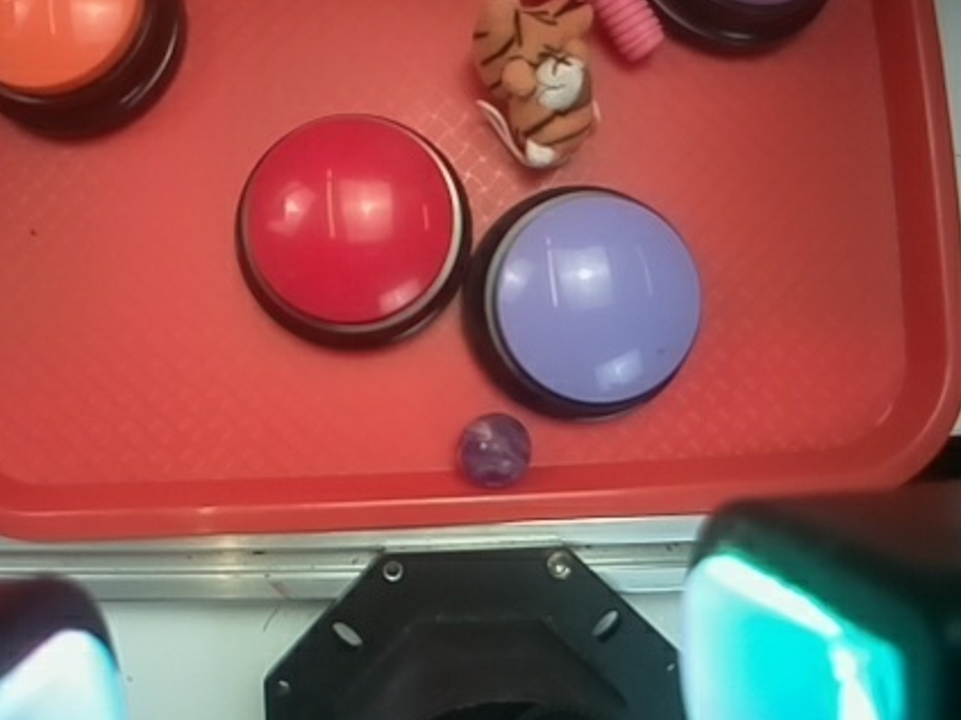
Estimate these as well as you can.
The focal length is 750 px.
What's the minimum gripper opening that fits around the tiger toy? A rough figure will do. 4 cm
Measure longest side of the tiger toy. A rough figure will do. It measures roughly 6 cm.
